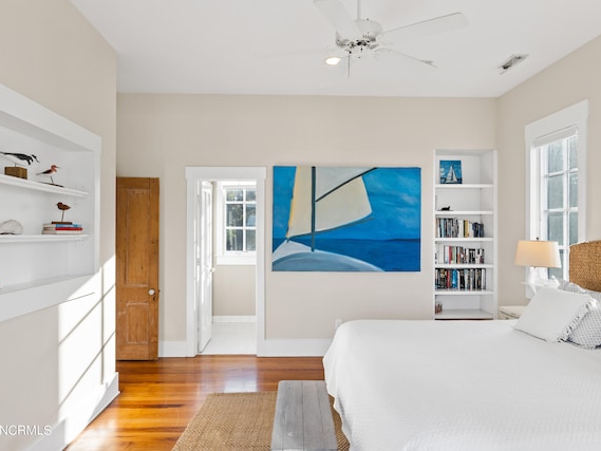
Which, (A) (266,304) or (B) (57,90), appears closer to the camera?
(B) (57,90)

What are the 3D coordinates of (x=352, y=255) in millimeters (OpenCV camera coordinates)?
(558, 320, 4263)

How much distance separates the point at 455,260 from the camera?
14.9 ft

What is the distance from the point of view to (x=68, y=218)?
2.72 metres

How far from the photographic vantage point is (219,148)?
13.9ft

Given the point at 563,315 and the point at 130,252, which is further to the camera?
the point at 130,252

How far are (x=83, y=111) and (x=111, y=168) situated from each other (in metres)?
0.54

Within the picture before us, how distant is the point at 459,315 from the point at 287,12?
361cm

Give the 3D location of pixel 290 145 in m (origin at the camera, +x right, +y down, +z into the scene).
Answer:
(-0.10, -0.87, 4.28)

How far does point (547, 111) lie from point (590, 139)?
24.4 inches

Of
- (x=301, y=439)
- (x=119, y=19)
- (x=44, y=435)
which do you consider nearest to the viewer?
(x=301, y=439)

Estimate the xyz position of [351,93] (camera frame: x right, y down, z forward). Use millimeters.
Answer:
(540, -1411, 4212)

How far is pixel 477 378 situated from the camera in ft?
6.17

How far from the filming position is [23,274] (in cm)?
227

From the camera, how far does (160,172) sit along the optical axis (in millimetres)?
4204

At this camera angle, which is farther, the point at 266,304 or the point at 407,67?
the point at 266,304

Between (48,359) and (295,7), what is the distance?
2670 millimetres

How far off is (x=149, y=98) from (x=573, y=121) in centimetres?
400

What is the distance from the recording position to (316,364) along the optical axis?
3985 mm

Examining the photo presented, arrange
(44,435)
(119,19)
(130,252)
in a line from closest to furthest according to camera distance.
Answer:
(44,435) < (119,19) < (130,252)

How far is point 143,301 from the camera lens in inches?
160

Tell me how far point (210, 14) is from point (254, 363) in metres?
3.16

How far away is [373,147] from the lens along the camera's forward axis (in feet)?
14.2
